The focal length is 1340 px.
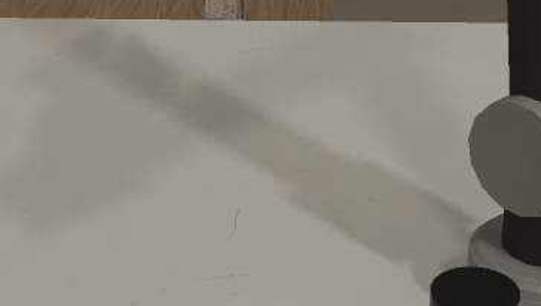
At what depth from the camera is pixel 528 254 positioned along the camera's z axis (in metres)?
0.63

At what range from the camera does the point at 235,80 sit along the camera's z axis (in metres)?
0.88

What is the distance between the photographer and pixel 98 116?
840 millimetres

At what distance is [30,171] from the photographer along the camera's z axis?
78.0 centimetres
